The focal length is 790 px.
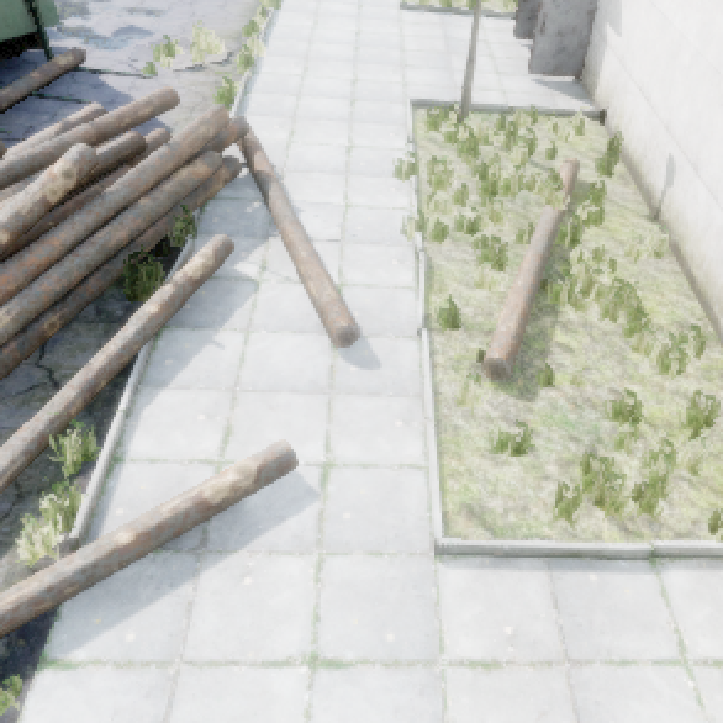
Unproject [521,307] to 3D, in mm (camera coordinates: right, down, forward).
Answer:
(1964, -687, 9383)

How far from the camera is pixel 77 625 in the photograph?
661 centimetres

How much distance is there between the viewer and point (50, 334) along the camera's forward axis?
897cm

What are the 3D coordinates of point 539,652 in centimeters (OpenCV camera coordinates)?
(145, 230, 648)

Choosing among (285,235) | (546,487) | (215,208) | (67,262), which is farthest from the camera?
(215,208)

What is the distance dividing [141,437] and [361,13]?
14.2 metres

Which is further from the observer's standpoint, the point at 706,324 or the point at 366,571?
the point at 706,324

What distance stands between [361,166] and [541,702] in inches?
343

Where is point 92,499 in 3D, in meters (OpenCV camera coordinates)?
(-2.31, 1.16, 7.35)

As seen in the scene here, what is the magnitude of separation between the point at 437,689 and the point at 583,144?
34.3 ft

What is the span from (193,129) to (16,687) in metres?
7.37

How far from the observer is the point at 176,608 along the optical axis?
673 cm

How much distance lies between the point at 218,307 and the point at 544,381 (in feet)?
13.0

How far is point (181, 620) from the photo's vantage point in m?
6.65

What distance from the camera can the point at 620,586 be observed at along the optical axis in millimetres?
6944

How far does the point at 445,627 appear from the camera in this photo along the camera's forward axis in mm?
6628

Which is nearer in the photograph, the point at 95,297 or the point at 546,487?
the point at 546,487

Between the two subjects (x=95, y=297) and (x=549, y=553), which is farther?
(x=95, y=297)

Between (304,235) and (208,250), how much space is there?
4.25 ft

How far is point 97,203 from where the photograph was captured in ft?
31.7

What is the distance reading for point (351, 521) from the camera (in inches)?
291

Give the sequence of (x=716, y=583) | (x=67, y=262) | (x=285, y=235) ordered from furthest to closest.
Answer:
(x=285, y=235), (x=67, y=262), (x=716, y=583)

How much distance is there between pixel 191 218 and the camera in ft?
34.3
